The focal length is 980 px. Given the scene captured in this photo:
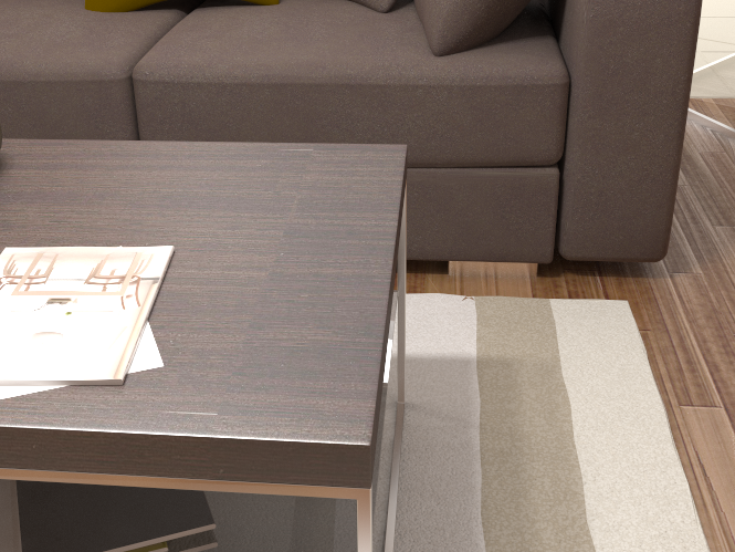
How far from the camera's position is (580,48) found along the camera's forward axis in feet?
7.15

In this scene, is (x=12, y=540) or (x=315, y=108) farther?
(x=315, y=108)

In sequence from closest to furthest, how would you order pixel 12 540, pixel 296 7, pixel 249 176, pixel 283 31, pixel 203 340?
pixel 203 340 < pixel 12 540 < pixel 249 176 < pixel 283 31 < pixel 296 7

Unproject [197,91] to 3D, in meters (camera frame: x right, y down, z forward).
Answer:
(-0.40, -0.43, 2.27)

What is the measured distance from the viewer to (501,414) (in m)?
1.96

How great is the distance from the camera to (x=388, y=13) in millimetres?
2528

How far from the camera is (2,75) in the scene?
7.52ft

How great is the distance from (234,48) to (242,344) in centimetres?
136

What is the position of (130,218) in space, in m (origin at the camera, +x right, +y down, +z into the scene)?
(-0.36, -0.09, 1.47)

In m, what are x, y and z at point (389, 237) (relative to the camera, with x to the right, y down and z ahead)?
(0.03, -0.06, 1.40)

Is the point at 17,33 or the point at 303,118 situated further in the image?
the point at 17,33

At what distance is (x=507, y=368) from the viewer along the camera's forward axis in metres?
2.10

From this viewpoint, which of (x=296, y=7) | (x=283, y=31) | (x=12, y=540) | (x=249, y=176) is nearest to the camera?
(x=12, y=540)

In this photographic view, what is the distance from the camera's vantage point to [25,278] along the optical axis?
1.29 metres

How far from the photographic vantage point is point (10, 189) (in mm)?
1574

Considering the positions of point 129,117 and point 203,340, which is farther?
point 129,117

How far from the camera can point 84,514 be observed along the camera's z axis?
4.23ft

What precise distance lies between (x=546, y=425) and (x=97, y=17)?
5.31 ft

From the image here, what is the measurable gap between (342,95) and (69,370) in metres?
1.30

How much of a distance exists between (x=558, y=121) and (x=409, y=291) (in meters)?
0.54

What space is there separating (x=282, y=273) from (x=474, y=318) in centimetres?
105

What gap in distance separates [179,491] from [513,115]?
127cm

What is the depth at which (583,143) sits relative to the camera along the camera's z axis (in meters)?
2.27
